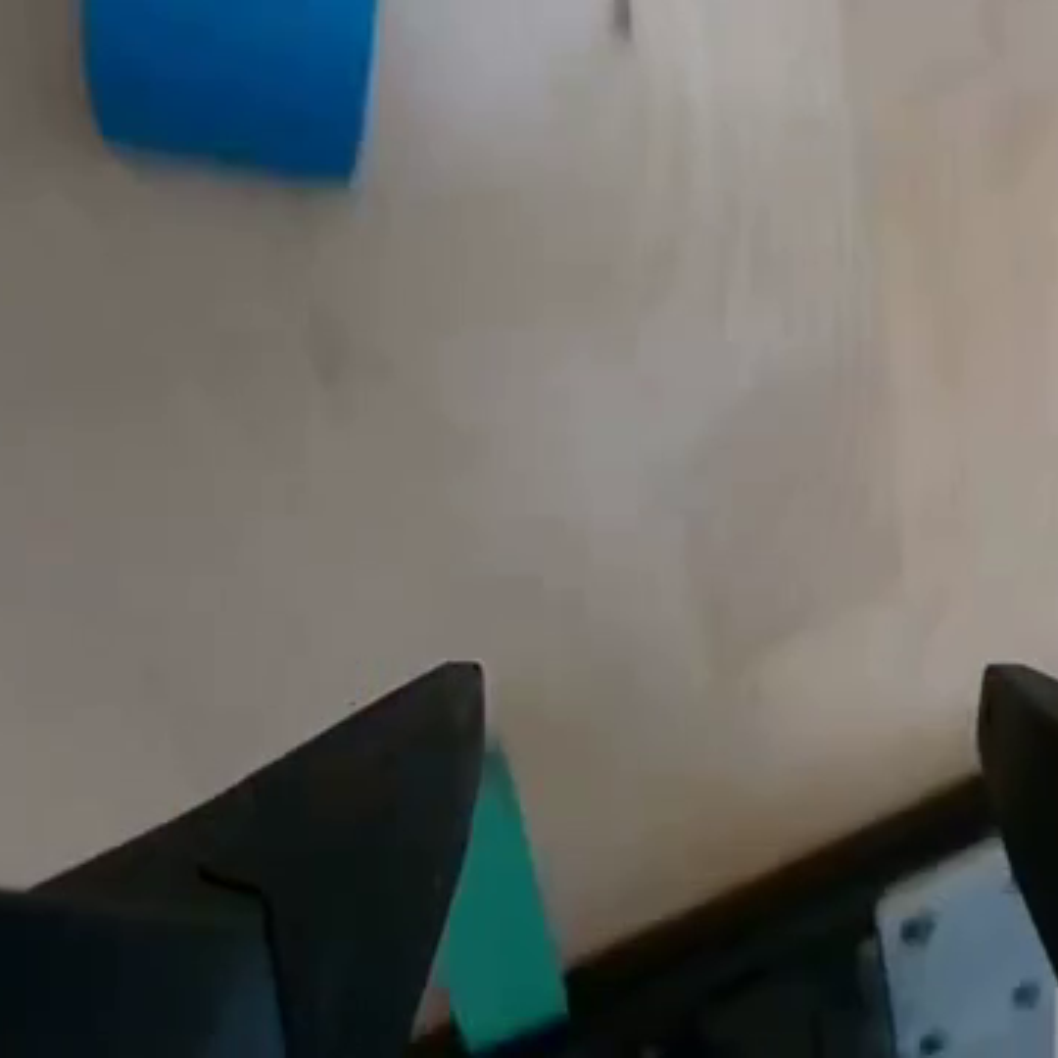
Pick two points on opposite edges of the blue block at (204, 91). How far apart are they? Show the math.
Physical size ~ 3.0 cm
Edges: (89, 91), (368, 91)
Apparent size = 368 - 89 = 279 px
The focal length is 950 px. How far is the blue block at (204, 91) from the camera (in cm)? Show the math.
Distance from the camera = focal length * physical size / apparent size = 950 * 3.0 / 279 = 10.2 cm
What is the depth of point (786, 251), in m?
0.16
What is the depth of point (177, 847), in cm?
6.4
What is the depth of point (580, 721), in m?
0.19
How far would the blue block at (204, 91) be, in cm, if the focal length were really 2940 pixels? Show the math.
Distance from the camera = focal length * physical size / apparent size = 2940 * 3.0 / 279 = 31.6 cm
